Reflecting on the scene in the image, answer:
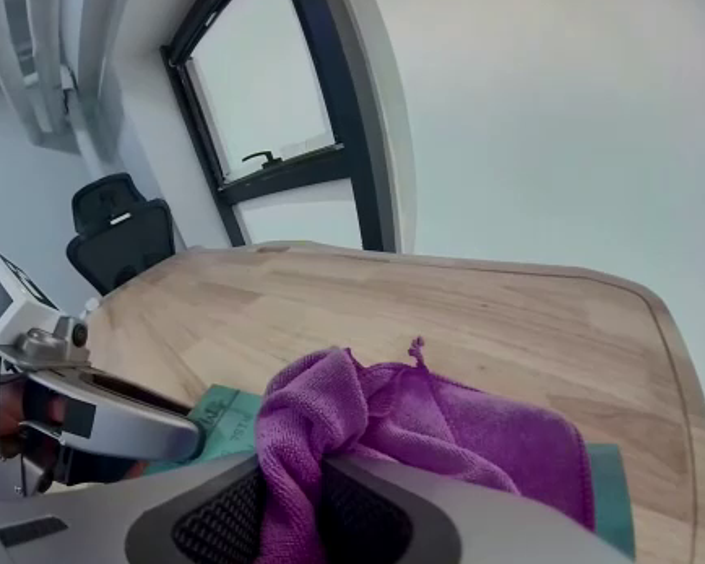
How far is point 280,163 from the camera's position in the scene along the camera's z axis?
889 millimetres

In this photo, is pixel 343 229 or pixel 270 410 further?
pixel 343 229

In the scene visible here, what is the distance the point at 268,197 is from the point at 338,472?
3.561 feet

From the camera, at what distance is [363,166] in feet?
2.25

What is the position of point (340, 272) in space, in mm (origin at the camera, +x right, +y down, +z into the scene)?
(-19, -16, 397)

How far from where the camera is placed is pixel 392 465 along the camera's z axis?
77mm

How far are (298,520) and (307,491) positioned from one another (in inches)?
0.50

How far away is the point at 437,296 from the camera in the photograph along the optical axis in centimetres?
28.7

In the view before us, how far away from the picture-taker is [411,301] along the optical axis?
28.7 cm

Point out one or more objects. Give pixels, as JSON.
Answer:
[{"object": "purple cloth", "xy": [452, 429]}]

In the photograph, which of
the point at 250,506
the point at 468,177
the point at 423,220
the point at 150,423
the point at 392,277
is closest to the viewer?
the point at 250,506

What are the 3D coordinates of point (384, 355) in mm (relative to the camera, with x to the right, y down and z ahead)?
(31, 67, 221)

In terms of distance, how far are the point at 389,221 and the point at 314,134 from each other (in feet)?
1.28

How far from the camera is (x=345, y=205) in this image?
81.4 cm

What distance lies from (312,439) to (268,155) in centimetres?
107.5

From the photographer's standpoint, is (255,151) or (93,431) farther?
(255,151)

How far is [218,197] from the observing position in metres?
1.17

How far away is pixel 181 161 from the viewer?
1.00m
